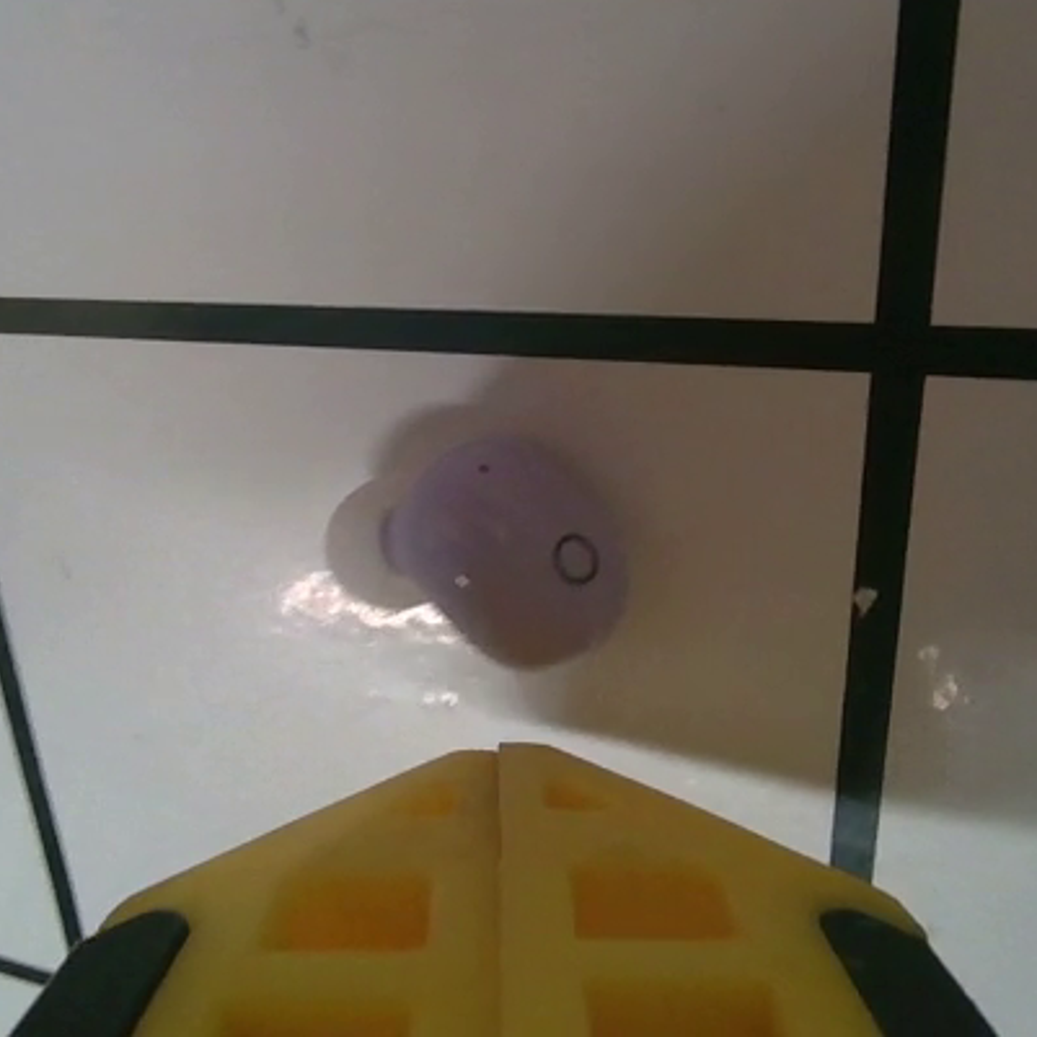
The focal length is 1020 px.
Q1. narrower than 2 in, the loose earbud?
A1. Yes

